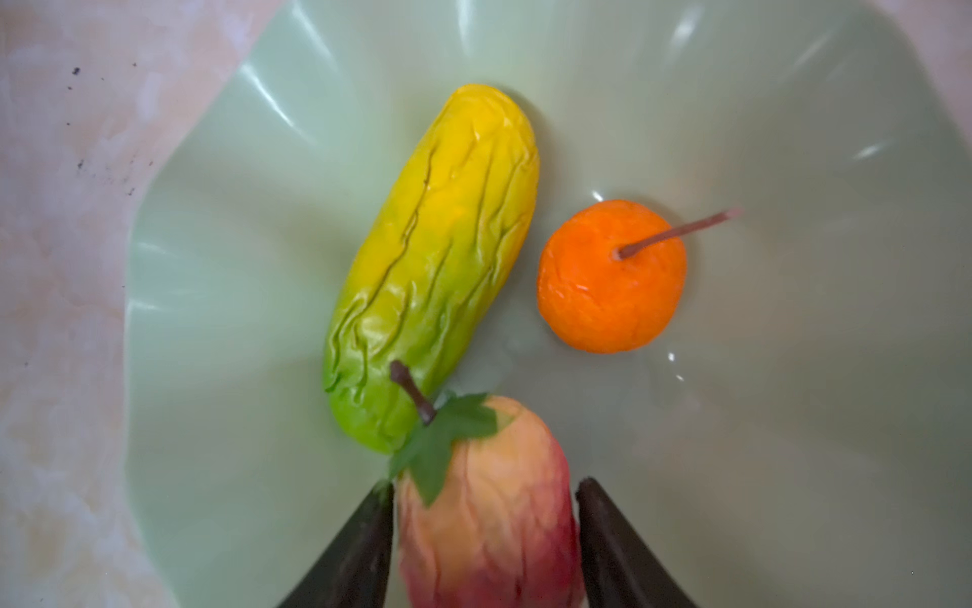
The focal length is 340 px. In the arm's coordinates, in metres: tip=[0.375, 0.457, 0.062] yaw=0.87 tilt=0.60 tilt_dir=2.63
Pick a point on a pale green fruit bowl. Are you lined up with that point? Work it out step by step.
Pale green fruit bowl: at (848, 480)
Spot straight below the gripper: (478, 498)
Error right in the picture ≈ 0.096 m
Error up in the picture ≈ 0.007 m
Picture right, in the arm's axes = (cos(yaw), sin(yaw)) = (cos(0.87), sin(0.87)) = (0.645, 0.764)
Picture up, in the arm's axes = (-sin(yaw), cos(yaw)) = (-0.764, 0.645)
Move = error right × picture right + error up × picture up = 0.096 × (0.645, 0.764) + 0.007 × (-0.764, 0.645) = (0.057, 0.078) m
Target = tip + move = (0.375, 0.457) + (0.057, 0.078) = (0.432, 0.535) m
Distance to move = √(0.057² + 0.078²) = 0.097 m
Lined up (within 0.02 m)? 0.097 ≥ 0.02, so no
